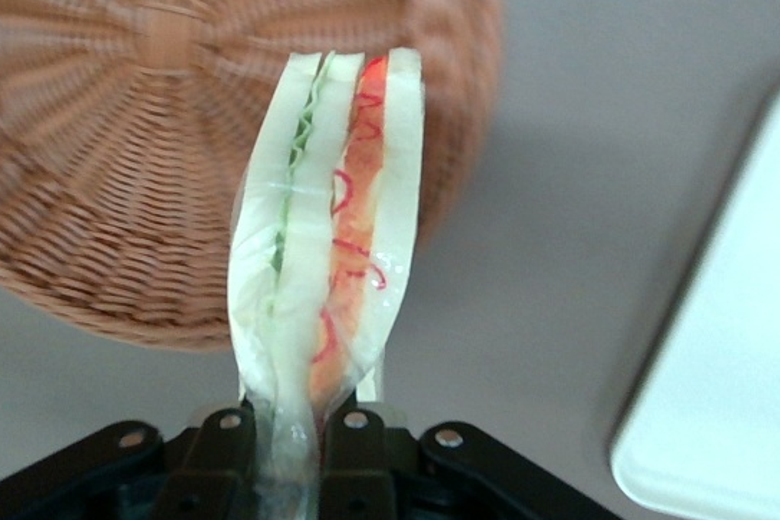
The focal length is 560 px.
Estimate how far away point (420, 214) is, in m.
0.238
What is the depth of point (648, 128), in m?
0.270
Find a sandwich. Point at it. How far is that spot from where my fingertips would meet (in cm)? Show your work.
Where the fingertips would meet: pixel (310, 377), depth ≈ 16.3 cm
Sandwich: pixel (326, 234), depth ≈ 15.3 cm
Ahead = object depth - fingertip depth = 15.3 - 16.3 = -1.0 cm
Right of the fingertips ≈ 0.5 cm
Down from the fingertips ≈ -4.2 cm
Distance = sqrt(ahead^2 + right^2 + down^2) = sqrt((-1.0)^2 + 0.5^2 + (-4.2)^2) = 4.3 cm
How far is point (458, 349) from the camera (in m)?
0.319
